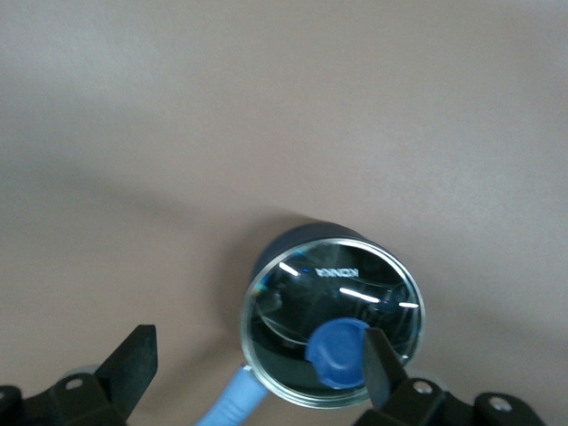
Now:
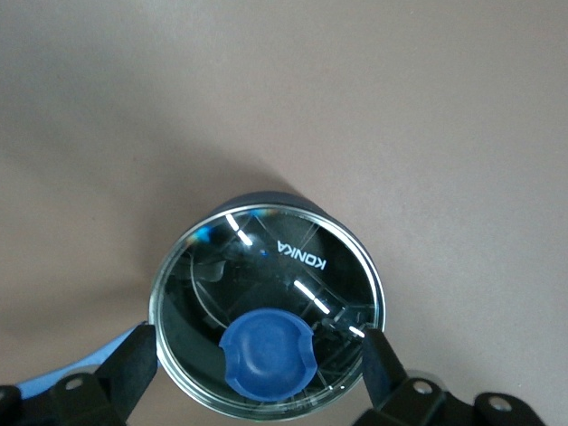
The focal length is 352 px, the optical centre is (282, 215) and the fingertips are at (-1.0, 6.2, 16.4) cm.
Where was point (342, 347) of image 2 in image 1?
[400, 323]
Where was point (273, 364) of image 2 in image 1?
[350, 357]
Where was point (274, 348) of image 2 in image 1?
[346, 346]
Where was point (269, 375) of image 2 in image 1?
[351, 366]
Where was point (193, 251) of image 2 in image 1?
[257, 299]
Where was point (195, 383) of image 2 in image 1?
[300, 394]
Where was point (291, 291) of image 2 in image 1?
[341, 299]
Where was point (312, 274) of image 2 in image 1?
[351, 280]
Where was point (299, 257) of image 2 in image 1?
[336, 274]
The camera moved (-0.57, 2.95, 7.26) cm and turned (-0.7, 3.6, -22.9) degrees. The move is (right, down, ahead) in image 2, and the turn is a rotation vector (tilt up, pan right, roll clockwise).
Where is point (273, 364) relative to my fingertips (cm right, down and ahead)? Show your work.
In image 1: (350, 357)
Lens distortion: small
Without the rotation = (350, 357) rotated by (0.7, -3.6, 22.9) degrees = (269, 362)
Parallax in x = 269 - 273 = -4 px, too small to triangulate
Depth ≈ 19.9 cm
Right of the camera = (x - centre x) · depth / focal length = (273 - 282) · 19.9 / 352 = -0.5 cm
Down from the camera = (y - centre y) · depth / focal length = (364 - 215) · 19.9 / 352 = 8.4 cm
From the fingertips = (right, down, depth) - fingertips = (-0.5, 8.4, 19.9) - (-1.0, 6.2, 16.4) = (0.5, 2.2, 3.5) cm
Would the fingertips close on that exact spot? no
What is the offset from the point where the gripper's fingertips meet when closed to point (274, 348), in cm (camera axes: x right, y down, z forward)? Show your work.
In image 1: (346, 346)
Lens distortion: small
Without the rotation = (346, 346) rotated by (0.7, -3.6, 22.9) degrees = (269, 351)
Parallax in x = 269 - 274 = -5 px, too small to triangulate
Depth ≈ 19.9 cm
Right of the camera = (x - centre x) · depth / focal length = (274 - 282) · 19.9 / 352 = -0.5 cm
Down from the camera = (y - centre y) · depth / focal length = (348 - 215) · 19.9 / 352 = 7.5 cm
From the fingertips = (right, down, depth) - fingertips = (-0.5, 7.5, 19.9) - (-1.0, 6.2, 16.4) = (0.5, 1.3, 3.5) cm
Would the fingertips close on that exact spot? no
